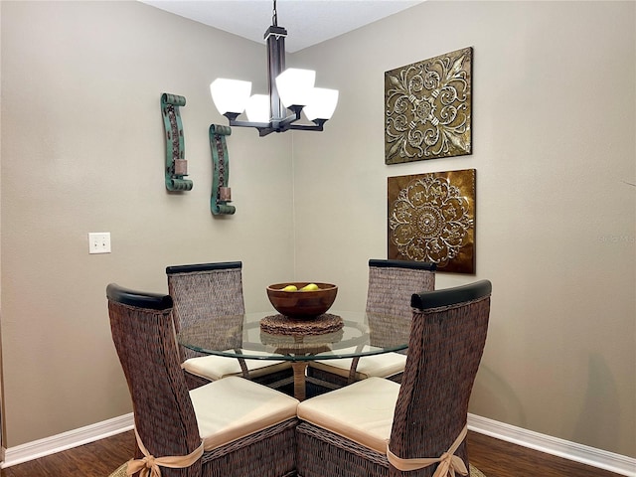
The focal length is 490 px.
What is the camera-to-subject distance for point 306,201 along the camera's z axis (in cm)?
386

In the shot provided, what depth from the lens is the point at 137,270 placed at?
300 centimetres

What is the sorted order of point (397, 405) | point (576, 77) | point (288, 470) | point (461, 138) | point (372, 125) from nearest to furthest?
point (397, 405)
point (288, 470)
point (576, 77)
point (461, 138)
point (372, 125)

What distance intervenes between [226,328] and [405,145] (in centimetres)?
167

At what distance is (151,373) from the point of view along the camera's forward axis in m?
1.53

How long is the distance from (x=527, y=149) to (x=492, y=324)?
39.1 inches

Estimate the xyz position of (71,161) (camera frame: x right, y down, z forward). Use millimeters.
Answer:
(-1379, -430, 2715)

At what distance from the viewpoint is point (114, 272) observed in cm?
289

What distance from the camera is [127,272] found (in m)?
2.95

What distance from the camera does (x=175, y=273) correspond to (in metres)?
2.62

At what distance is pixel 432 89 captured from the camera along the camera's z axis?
2971 millimetres

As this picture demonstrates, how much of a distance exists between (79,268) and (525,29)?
2.77 m

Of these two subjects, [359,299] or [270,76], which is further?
[359,299]

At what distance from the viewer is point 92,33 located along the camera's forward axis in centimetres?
280

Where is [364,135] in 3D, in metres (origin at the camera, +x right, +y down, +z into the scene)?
(0.33, -0.72, 3.42)

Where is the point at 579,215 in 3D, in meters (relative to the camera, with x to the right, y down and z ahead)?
(1.31, -0.12, 2.42)

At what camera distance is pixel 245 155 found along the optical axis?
363 cm

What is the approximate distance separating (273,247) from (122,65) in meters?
1.66

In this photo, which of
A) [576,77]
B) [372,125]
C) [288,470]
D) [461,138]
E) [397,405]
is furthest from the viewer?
[372,125]

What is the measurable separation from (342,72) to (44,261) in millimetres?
2324

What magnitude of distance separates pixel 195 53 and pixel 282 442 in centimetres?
259

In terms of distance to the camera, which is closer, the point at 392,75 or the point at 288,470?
the point at 288,470

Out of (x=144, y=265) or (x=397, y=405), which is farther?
(x=144, y=265)
